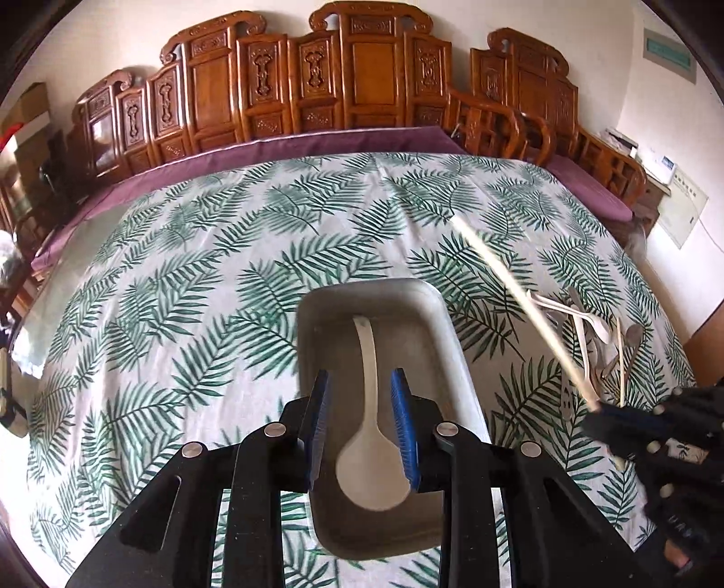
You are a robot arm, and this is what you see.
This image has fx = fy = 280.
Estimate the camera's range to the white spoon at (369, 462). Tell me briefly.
Looks like 17.9 centimetres.
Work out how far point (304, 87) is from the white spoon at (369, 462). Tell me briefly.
Approximately 126.3 centimetres.
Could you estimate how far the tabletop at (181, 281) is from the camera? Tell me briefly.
Around 31.5 centimetres.
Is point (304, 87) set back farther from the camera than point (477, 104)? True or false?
True
